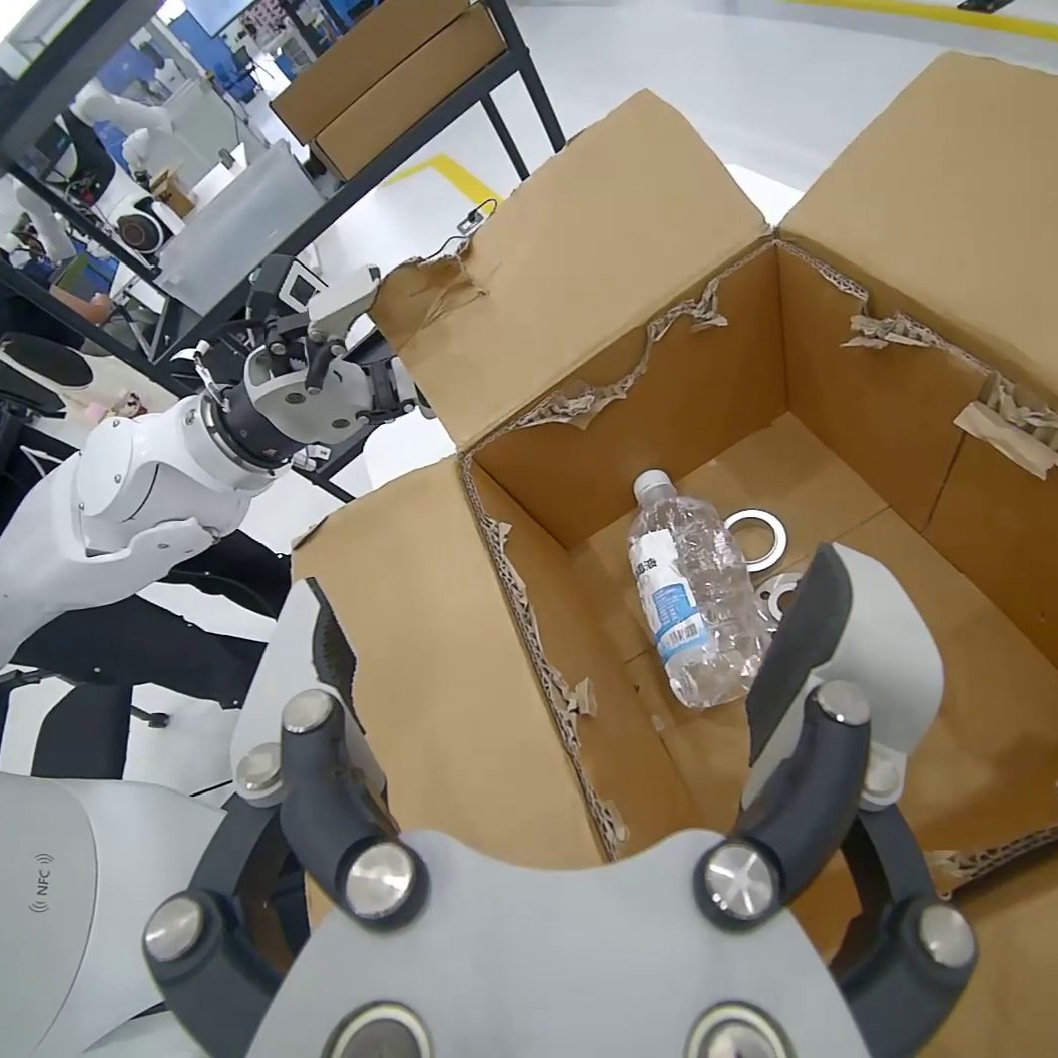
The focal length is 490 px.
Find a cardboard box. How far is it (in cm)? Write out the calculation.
Position in the image: (394, 31)
Edges: (349, 31), (386, 74)
Apparent span = sqrt((386 - 349)^2 + (74 - 31)^2) = 57 px
True span ≈ 6.9 cm
Distance = focal length * true span / apparent span = 490 * 6.9 / 57 = 59.3 cm
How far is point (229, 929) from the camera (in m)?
0.064
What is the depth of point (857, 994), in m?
0.059
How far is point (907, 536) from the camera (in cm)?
32.5
